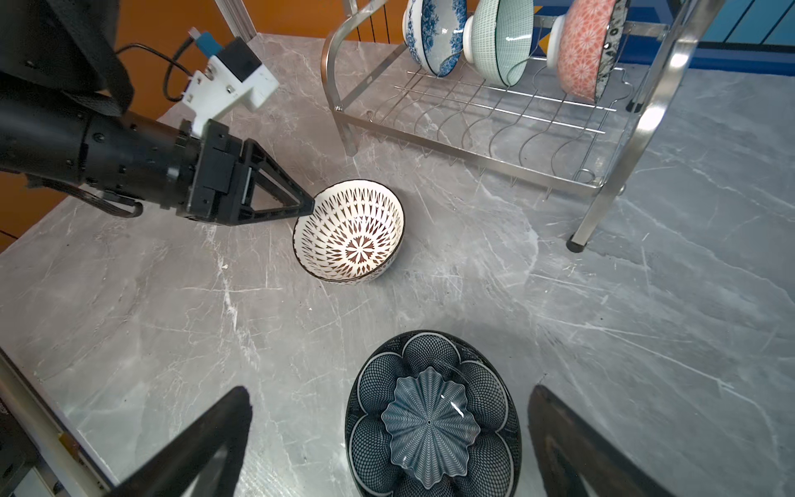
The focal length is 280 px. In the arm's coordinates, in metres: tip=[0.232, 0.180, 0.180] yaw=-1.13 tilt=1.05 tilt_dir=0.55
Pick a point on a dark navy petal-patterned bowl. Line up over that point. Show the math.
Dark navy petal-patterned bowl: pixel (432, 417)
Going straight down, the gripper lands at: (424, 423)
Gap right in the image: about 0.007 m
Gap up in the image: about 0.003 m
Image right, in the arm's axes = (cos(yaw), sin(yaw)) = (cos(-1.13), sin(-1.13)) = (0.427, -0.904)
Image up, in the arm's axes = (-sin(yaw), cos(yaw)) = (0.904, 0.427)
Move = gap right * image right + gap up * image up = 0.007 * (0.427, -0.904) + 0.003 * (0.904, 0.427) = (0.006, -0.005) m
New position = tip + move = (0.232, 0.180) + (0.006, -0.005) = (0.238, 0.175) m
Distance to move = sqrt(0.006^2 + (-0.005)^2) = 0.008 m
Lined up before moving (within 0.02 m)? 0.008 < 0.02, so yes
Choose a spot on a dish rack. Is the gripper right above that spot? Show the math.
Dish rack: pixel (643, 129)
Going straight down, the gripper lands at: (424, 423)
Gap right in the image: about 0.167 m
Gap up in the image: about 0.157 m
Image right, in the arm's axes = (cos(yaw), sin(yaw)) = (cos(-1.13), sin(-1.13)) = (0.427, -0.904)
Image up, in the arm's axes = (-sin(yaw), cos(yaw)) = (0.904, 0.427)
Move = gap right * image right + gap up * image up = 0.167 * (0.427, -0.904) + 0.157 * (0.904, 0.427) = (0.213, -0.084) m
New position = tip + move = (0.232, 0.180) + (0.213, -0.084) = (0.445, 0.096) m
Distance to move = sqrt(0.213^2 + (-0.084)^2) = 0.229 m
Lined up (within 0.02 m)? 0.229 >= 0.02, so no
